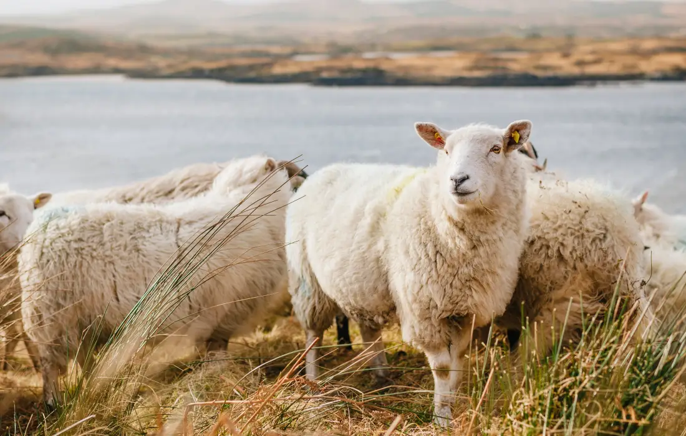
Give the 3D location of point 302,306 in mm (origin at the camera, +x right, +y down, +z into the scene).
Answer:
(-279, 616, 4379)

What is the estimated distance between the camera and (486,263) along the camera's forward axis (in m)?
3.30

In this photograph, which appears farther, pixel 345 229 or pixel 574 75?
pixel 574 75

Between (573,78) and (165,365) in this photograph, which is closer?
(165,365)

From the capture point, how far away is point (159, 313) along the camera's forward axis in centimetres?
276

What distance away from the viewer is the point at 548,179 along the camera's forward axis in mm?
4117

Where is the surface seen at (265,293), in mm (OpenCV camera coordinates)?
(-591, 572, 4809)

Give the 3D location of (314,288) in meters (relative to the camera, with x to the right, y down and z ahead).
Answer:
(-0.19, 0.47, 4.27)

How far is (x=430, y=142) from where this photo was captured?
3.56m

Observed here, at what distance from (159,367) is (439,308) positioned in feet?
5.57

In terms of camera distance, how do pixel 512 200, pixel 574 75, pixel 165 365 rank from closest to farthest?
1. pixel 512 200
2. pixel 165 365
3. pixel 574 75

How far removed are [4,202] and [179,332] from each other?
1677 millimetres

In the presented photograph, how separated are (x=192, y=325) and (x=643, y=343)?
3.05m

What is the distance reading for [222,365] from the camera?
13.3 feet

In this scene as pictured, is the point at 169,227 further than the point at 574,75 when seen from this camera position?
No

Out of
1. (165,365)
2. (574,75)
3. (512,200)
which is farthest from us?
(574,75)

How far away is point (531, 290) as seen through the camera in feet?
12.0

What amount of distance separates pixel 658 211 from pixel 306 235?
3.61 m

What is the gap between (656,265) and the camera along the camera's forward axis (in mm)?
3781

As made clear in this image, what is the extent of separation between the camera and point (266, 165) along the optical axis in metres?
5.18

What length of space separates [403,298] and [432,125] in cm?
97

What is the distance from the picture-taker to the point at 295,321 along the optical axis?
5859 mm

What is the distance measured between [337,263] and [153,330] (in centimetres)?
134
